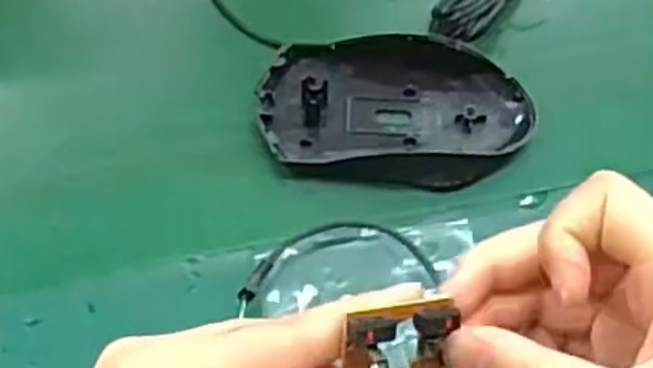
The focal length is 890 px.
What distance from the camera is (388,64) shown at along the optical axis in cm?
38.9

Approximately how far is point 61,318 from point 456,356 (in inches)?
5.77

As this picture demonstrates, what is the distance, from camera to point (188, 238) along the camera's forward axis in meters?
0.35

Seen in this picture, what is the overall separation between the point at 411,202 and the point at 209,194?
8.2 cm

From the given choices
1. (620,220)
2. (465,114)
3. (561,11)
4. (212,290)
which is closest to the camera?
(620,220)

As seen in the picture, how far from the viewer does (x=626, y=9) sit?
0.44 metres

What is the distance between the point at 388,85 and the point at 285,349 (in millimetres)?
168

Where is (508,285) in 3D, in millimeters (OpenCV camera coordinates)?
(59, 33, 289)

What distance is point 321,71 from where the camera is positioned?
0.39 m

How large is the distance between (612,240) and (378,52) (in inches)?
6.29

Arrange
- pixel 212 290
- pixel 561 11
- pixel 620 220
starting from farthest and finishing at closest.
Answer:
pixel 561 11 > pixel 212 290 > pixel 620 220

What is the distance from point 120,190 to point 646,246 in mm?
205

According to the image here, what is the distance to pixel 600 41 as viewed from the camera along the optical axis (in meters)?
0.43

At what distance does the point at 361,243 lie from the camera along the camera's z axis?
338 mm

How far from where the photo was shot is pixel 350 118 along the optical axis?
0.38 metres

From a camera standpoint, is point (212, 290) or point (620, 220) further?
point (212, 290)

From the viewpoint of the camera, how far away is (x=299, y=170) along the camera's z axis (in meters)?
0.37

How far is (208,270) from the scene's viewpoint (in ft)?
1.11

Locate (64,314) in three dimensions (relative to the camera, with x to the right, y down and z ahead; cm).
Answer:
(-9.6, 4.8, 32.5)

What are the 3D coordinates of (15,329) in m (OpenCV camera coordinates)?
(-0.112, 0.052, 0.320)

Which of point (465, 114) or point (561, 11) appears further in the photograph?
point (561, 11)
